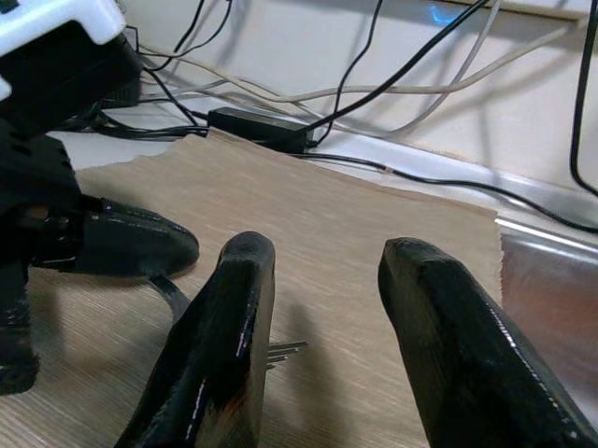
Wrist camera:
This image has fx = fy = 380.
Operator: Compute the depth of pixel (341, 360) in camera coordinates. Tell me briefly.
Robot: The distance from the camera to pixel (341, 360) is 0.170m.
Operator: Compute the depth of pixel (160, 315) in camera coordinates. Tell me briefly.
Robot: The distance from the camera to pixel (160, 315) is 0.177m.
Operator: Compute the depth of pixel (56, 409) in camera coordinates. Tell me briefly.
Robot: The distance from the camera to pixel (56, 409) is 0.128m.
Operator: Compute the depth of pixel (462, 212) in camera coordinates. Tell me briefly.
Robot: The distance from the camera to pixel (462, 212) is 0.363m.
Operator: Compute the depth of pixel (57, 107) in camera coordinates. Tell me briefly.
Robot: The distance from the camera to pixel (57, 107) is 0.115m.
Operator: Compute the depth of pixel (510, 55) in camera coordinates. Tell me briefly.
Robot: The distance from the camera to pixel (510, 55) is 0.351m.
